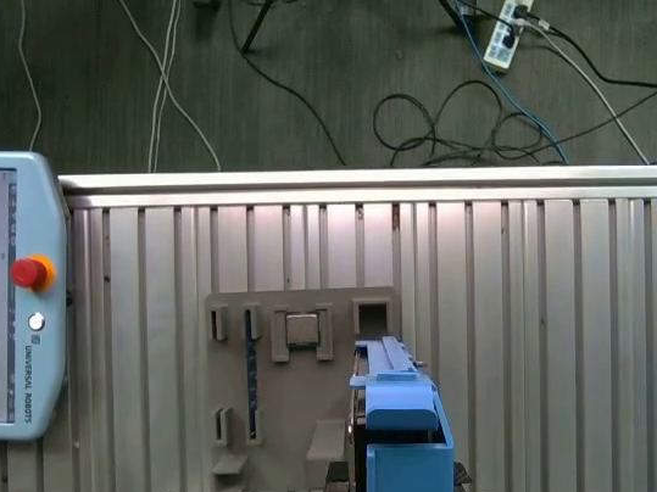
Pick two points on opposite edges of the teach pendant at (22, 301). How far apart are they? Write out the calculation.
Physical size ~ 29.6 cm
Edge pixels: (22, 151), (22, 440)
Size in pixels = 440 - 151 = 289 px
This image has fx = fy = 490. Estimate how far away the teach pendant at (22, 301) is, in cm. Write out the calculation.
Depth = focal length * physical size / size in pixels = 490 * 29.6 / 289 = 50.2 cm
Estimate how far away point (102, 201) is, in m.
0.530
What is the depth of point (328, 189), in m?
0.535
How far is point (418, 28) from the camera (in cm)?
136.4
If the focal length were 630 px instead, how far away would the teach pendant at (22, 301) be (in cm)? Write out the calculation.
Depth = focal length * physical size / size in pixels = 630 * 29.6 / 289 = 64.5 cm
